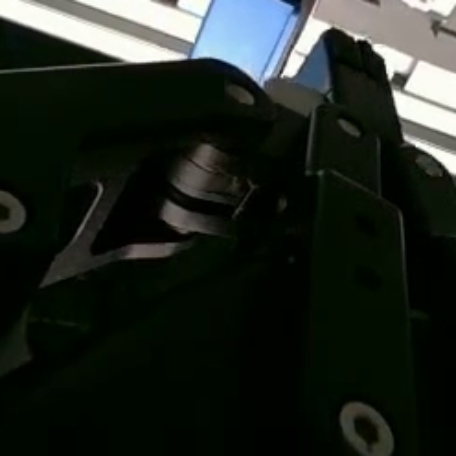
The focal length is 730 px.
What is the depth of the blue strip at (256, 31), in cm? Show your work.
Actual size ~ 2.1 cm
Endpoints: (206, 13), (288, 43)
Size in pixels = sqrt((288 - 206)**2 + (43 - 13)**2) = 87 px
Depth = focal length * actual size / size in pixels = 730 * 2.1 / 87 = 17.6 cm
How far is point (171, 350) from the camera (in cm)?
7.3
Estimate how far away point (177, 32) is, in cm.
35.6
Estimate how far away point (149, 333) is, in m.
0.07
